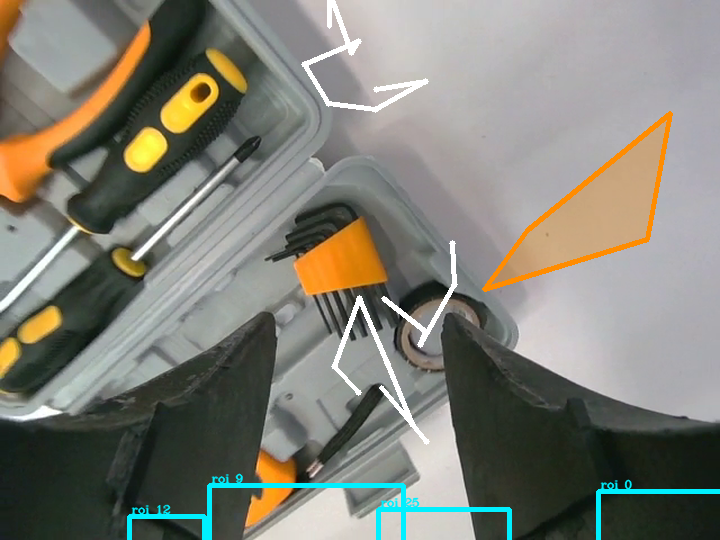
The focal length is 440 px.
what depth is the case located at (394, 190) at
roughly 175 millimeters
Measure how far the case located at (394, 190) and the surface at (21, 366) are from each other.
roughly 171 millimeters
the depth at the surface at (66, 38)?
roughly 147 millimeters
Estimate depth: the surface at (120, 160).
roughly 154 millimeters
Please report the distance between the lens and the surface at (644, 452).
roughly 46 millimeters
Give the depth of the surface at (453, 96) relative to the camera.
roughly 184 millimeters
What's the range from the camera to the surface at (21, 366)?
roughly 182 millimeters
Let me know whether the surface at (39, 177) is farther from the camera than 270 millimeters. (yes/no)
no
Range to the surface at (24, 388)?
roughly 190 millimeters
